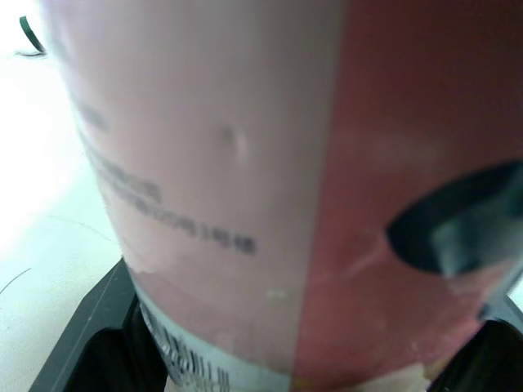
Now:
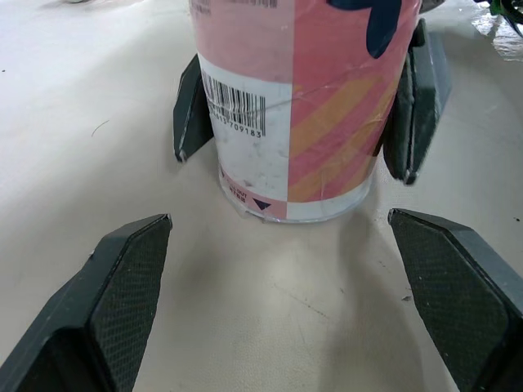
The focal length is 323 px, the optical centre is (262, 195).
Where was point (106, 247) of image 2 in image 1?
on the gripper
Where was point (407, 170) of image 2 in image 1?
moved
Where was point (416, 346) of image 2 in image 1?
out of view
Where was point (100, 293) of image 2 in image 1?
on the gripper
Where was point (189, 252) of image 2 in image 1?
out of view
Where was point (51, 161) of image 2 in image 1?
out of view
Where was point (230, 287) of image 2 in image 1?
out of view
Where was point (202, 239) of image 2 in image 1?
out of view
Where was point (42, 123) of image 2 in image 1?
out of view
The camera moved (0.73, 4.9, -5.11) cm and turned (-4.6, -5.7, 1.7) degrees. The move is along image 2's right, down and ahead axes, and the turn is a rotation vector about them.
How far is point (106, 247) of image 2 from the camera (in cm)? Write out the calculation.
In image 1: it moves with the camera, so can't triangulate
Depth ≈ 7.1 cm
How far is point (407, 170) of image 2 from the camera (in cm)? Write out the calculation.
In image 1: it moved, so can't triangulate
Depth ≈ 9.4 cm
